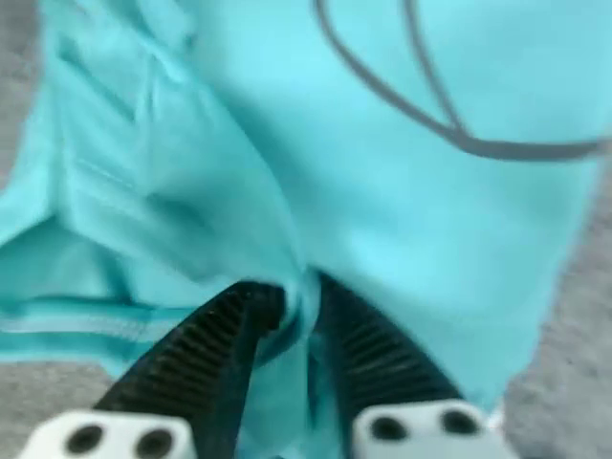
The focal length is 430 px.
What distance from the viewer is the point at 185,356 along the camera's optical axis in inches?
3.71

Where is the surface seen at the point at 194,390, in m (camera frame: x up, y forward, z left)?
(-0.033, 0.086, 0.021)

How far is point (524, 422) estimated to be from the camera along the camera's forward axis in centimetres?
16.6

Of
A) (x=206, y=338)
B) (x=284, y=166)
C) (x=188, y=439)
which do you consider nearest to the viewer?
(x=188, y=439)

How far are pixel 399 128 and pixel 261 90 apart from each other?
0.125 ft

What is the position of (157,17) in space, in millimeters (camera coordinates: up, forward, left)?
(53, 113, 37)

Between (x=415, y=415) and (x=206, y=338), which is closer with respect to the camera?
(x=415, y=415)

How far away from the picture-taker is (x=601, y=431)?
0.531 feet

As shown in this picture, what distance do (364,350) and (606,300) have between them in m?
0.090

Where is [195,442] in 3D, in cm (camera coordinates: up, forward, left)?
(-3.8, 7.6, 1.8)

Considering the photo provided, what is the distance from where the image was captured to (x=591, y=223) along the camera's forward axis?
12.3 cm

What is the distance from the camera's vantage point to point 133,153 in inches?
4.94

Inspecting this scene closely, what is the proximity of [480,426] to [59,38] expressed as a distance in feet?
0.442

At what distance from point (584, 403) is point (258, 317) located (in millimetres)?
127

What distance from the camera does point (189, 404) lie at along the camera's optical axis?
83mm

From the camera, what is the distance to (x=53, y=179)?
0.428ft

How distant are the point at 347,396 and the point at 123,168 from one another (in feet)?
0.294

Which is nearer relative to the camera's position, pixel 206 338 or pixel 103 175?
pixel 206 338

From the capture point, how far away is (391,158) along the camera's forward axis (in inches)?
4.56

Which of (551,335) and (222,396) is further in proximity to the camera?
(551,335)

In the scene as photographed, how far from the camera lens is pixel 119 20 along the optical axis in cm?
11.3

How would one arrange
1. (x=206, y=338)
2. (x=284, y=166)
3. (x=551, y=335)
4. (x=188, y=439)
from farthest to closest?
(x=551, y=335) > (x=284, y=166) > (x=206, y=338) > (x=188, y=439)

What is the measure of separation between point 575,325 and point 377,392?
93 mm
